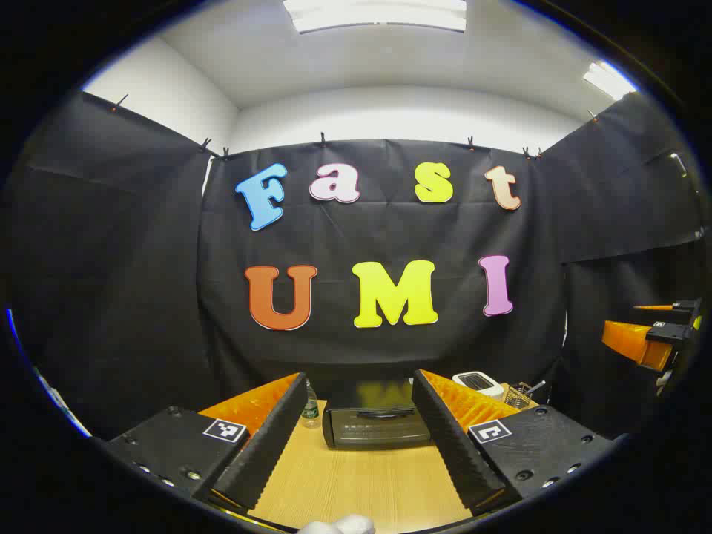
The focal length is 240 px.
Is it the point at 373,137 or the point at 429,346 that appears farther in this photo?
the point at 373,137

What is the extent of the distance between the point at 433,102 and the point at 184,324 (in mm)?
1916

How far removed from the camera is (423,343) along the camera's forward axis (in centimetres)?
85.0

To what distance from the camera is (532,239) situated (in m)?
0.858

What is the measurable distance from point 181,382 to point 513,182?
1.796 m

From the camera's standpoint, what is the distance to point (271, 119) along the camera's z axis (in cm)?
141.2

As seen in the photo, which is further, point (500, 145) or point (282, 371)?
point (500, 145)

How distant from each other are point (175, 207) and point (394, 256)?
3.160 ft

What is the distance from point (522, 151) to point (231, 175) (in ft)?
5.398

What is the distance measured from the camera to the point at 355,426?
45.3 centimetres

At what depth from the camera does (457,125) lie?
1.056 m

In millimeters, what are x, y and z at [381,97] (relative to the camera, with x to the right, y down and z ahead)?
(170, -1429, 1316)

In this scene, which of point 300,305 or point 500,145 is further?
point 500,145

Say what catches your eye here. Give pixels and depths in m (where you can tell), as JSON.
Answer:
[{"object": "table", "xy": [353, 489]}, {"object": "oven", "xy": [377, 426], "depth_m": 0.455}]

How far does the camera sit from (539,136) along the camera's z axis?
3.353 feet

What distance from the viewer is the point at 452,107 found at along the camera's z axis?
1.069 metres

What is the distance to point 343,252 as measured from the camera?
938mm

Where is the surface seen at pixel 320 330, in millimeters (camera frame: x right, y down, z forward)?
(-137, 277, 876)
